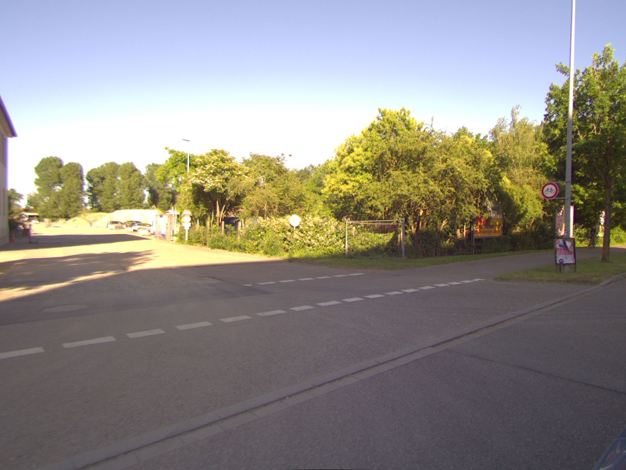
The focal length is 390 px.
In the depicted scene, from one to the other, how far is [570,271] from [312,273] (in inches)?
350

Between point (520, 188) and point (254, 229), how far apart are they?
19.7m

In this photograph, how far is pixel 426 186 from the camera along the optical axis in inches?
743

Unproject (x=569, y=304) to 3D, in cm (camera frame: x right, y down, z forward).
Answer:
(529, 139, 784)

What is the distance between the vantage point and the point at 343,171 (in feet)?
75.9

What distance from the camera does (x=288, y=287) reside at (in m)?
9.70

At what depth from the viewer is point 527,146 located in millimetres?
42294

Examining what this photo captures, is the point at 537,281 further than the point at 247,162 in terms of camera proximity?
No

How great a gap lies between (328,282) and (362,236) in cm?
1153

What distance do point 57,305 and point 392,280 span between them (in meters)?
7.83

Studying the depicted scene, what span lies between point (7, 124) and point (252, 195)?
18732 mm

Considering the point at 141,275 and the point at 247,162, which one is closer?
the point at 141,275

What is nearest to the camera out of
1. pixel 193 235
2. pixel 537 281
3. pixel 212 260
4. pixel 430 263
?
pixel 537 281

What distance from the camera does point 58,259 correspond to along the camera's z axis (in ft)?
56.0

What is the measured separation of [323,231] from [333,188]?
12.0 ft

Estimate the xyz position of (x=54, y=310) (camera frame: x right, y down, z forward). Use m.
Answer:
(-4.50, 1.26, 6.97)

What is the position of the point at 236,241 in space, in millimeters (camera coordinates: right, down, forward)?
(-4528, 384, 23147)

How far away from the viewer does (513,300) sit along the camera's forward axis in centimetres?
810

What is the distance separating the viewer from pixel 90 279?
429 inches

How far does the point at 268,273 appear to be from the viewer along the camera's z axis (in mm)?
12313

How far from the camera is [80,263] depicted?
15.2 metres

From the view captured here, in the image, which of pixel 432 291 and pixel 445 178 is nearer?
pixel 432 291

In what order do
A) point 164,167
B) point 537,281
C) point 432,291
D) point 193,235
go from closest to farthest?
point 432,291
point 537,281
point 193,235
point 164,167
